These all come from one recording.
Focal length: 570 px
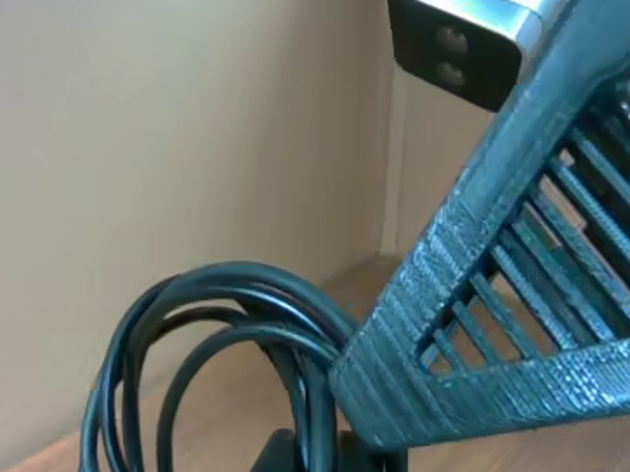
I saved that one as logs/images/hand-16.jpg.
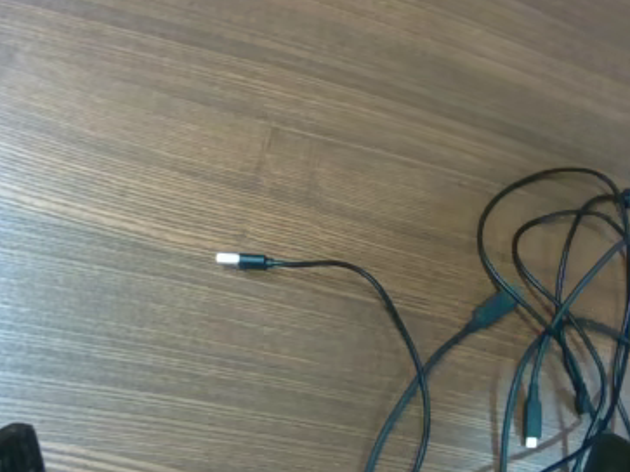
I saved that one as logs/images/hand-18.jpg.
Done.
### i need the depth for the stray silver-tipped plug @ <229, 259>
13.7 in

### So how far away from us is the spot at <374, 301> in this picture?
14.4 in

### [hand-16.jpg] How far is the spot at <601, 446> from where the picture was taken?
24.0 in

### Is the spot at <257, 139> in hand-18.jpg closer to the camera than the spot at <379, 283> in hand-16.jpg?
Yes

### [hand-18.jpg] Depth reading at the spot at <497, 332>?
15.1 in

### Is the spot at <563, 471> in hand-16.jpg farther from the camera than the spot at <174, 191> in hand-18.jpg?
Yes

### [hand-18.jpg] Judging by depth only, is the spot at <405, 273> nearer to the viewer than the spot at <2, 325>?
No

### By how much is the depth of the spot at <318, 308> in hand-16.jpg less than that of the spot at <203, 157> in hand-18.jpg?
10.4 in

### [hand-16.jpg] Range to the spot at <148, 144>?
25.1 in

